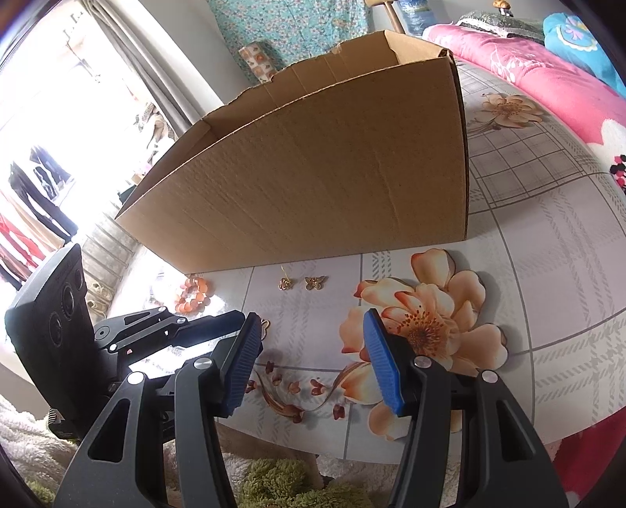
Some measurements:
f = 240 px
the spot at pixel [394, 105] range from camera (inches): 2.9
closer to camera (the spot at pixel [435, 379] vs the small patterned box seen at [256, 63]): spot at pixel [435, 379]
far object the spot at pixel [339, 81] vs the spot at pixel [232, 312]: spot at pixel [339, 81]
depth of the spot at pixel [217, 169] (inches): 4.5
